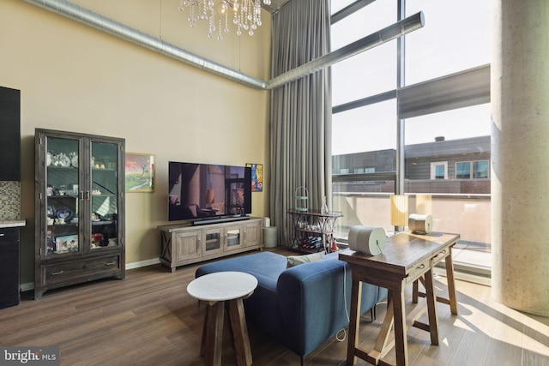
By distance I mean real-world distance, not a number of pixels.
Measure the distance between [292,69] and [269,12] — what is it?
1.85m

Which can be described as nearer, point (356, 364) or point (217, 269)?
point (356, 364)

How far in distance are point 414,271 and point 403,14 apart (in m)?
4.08

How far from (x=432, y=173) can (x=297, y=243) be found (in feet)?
8.29

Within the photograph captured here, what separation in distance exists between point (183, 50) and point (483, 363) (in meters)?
4.99

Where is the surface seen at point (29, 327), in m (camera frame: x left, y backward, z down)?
(2.15, -2.18, 1.27)

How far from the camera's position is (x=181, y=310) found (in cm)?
247

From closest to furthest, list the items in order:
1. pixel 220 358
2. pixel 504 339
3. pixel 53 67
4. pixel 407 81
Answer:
1. pixel 220 358
2. pixel 504 339
3. pixel 53 67
4. pixel 407 81

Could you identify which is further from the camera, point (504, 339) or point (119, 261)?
point (119, 261)

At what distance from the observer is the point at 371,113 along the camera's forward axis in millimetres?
4305

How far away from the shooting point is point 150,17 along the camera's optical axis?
3906mm

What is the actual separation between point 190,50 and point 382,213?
14.2 ft

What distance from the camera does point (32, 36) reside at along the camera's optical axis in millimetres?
3035

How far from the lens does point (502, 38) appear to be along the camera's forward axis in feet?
8.79

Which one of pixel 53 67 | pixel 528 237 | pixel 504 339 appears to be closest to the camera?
pixel 504 339

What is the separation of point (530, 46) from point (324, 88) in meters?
2.72

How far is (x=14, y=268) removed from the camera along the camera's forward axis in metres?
2.58

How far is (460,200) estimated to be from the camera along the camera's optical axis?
3.38 meters

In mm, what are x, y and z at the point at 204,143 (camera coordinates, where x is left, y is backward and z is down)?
(1283, -4559, -724)

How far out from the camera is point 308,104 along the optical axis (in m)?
4.85

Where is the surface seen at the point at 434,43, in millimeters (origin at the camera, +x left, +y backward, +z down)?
(-2337, -3629, -2043)

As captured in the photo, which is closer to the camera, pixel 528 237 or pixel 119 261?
pixel 528 237

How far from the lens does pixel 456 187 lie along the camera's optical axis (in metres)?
3.38
